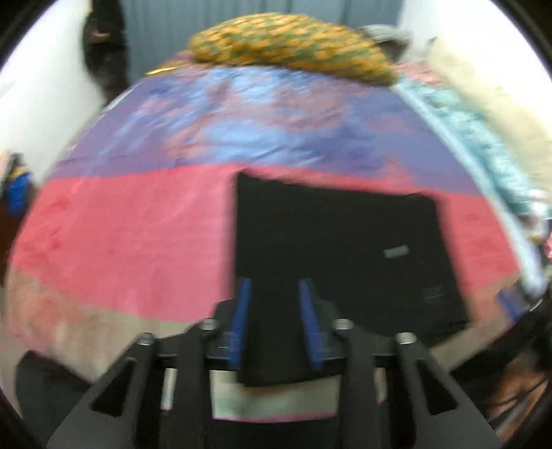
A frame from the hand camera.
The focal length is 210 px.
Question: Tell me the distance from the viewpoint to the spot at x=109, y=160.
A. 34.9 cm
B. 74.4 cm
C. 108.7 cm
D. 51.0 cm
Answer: A. 34.9 cm

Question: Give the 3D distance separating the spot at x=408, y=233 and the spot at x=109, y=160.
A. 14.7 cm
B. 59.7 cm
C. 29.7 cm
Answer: B. 59.7 cm

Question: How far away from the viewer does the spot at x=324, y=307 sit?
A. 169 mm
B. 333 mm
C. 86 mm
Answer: C. 86 mm

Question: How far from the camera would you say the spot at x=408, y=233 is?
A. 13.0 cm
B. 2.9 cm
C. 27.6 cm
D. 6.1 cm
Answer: C. 27.6 cm

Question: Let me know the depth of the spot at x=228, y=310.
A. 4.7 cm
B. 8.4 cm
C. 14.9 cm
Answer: B. 8.4 cm

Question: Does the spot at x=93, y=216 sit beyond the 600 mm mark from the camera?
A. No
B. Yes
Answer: A. No

